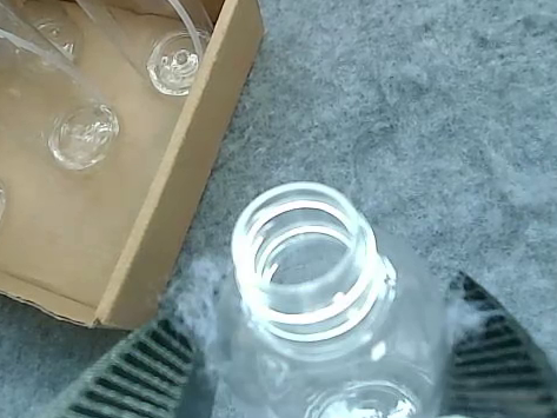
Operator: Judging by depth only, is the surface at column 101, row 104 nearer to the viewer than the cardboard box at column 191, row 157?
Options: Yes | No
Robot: No
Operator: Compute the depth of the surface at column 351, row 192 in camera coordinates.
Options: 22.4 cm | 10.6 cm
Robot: 22.4 cm
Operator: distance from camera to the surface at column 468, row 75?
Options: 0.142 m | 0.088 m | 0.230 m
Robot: 0.230 m
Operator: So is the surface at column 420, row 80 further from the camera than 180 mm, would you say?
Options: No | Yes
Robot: Yes
